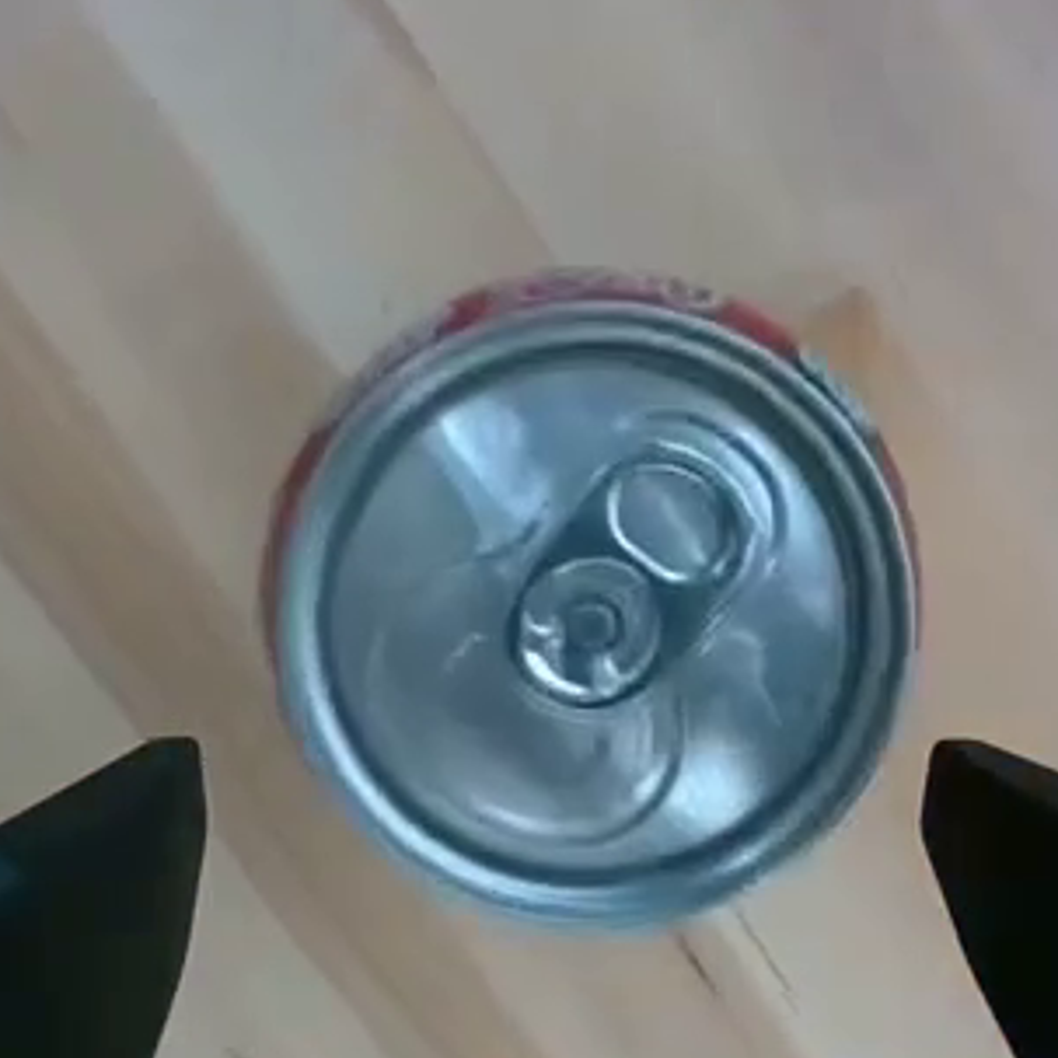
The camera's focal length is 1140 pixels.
> What's the grasp width for the can? Reply in plain English.
Approximately 5.8cm.
> If I'm looking through this camera, how far away is the can? Reply in plain English.
About 9.7cm.
